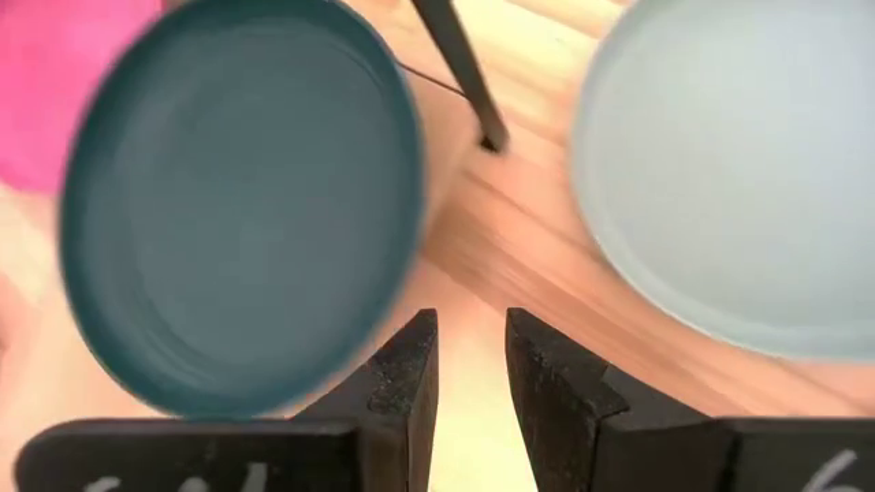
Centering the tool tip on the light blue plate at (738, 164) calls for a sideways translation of five inches to the right.
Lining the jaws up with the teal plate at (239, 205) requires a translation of four inches to the left and zero inches up.
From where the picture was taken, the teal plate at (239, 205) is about eight inches away.
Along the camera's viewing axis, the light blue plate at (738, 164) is eight inches out.
